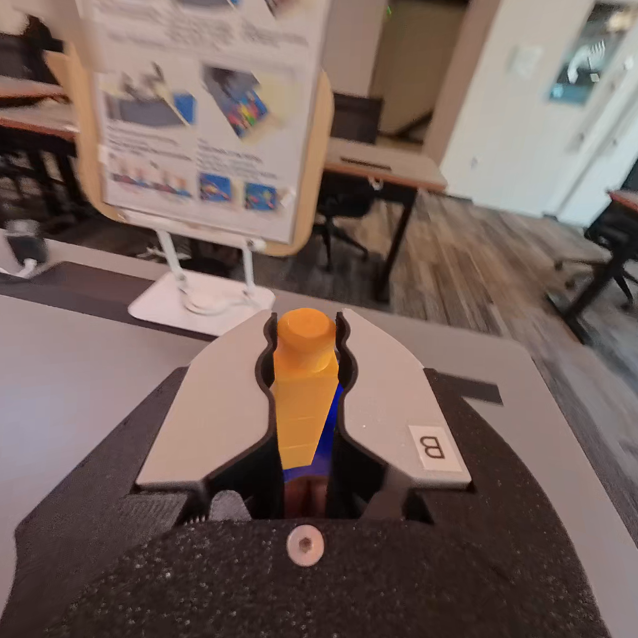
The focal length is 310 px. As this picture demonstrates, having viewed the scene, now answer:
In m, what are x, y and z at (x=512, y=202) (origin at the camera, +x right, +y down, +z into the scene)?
(2.549, -1.536, 4.233)

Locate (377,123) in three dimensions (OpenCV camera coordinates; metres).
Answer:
(0.383, -1.308, 2.143)

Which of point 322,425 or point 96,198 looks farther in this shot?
point 96,198

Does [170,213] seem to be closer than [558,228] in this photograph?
Yes

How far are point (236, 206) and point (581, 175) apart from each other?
509.6 cm

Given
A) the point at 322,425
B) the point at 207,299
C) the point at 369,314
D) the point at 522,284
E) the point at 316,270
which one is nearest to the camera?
the point at 322,425

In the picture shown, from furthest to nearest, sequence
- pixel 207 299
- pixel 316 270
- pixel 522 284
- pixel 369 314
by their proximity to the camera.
pixel 522 284
pixel 316 270
pixel 369 314
pixel 207 299

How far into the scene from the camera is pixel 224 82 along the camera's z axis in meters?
0.38

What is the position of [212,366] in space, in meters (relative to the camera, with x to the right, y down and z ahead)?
(-0.033, 0.014, 0.092)

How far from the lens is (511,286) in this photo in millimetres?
2473

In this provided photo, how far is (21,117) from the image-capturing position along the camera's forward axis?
1.63 meters

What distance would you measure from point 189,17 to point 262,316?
1.456 ft

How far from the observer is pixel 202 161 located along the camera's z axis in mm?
416

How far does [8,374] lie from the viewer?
387mm

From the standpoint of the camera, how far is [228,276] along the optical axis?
191.9 centimetres

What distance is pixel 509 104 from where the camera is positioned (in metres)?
3.67

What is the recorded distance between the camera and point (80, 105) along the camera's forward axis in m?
0.41

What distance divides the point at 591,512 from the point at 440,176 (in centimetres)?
159.4

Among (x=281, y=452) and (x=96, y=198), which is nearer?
(x=281, y=452)

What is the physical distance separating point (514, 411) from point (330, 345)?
1.556ft

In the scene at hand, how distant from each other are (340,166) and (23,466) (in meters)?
1.53

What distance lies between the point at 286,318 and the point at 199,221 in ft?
1.22

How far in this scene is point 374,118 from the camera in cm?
213.6
